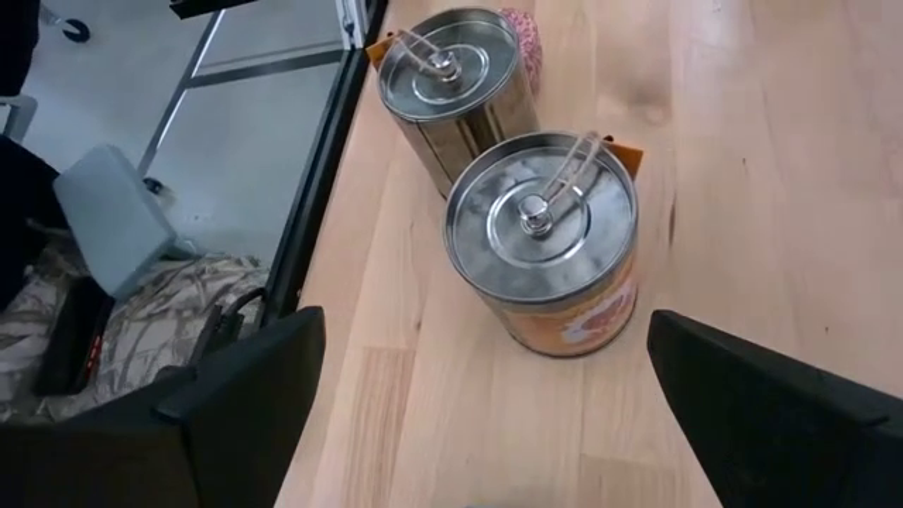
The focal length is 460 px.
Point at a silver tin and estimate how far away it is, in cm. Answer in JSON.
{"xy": [541, 251], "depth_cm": 17.1}
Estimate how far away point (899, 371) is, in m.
0.190
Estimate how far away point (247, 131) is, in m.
1.737
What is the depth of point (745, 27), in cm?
28.4
